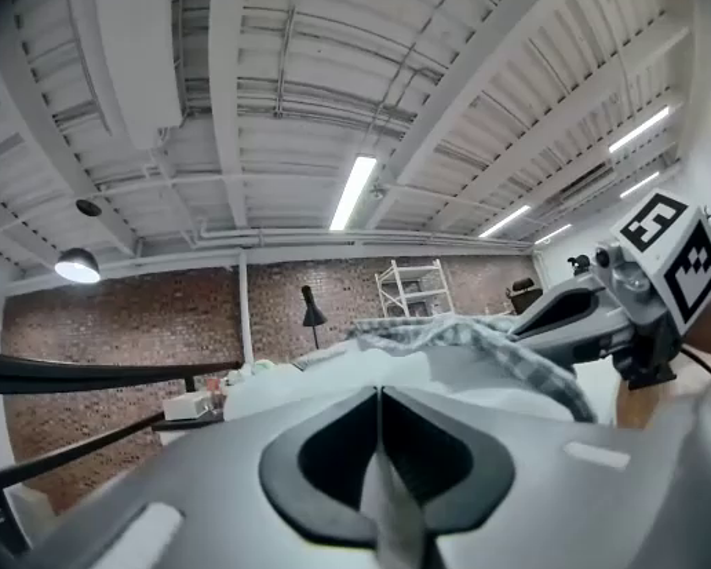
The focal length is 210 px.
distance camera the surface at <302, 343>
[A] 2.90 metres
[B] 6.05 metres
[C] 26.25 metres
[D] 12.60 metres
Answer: [A]
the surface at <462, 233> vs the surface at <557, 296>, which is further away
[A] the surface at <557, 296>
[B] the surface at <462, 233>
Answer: [B]
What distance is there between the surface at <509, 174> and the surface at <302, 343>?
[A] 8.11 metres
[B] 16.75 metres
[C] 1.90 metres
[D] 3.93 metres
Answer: [D]
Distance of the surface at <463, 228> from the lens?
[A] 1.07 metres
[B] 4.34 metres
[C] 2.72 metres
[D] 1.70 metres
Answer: [B]
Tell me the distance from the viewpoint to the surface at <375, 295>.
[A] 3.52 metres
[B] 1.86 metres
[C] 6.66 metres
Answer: [A]
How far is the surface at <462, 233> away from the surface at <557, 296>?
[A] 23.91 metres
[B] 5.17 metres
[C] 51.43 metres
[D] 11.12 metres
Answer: [B]
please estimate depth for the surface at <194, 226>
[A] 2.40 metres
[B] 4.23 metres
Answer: [A]
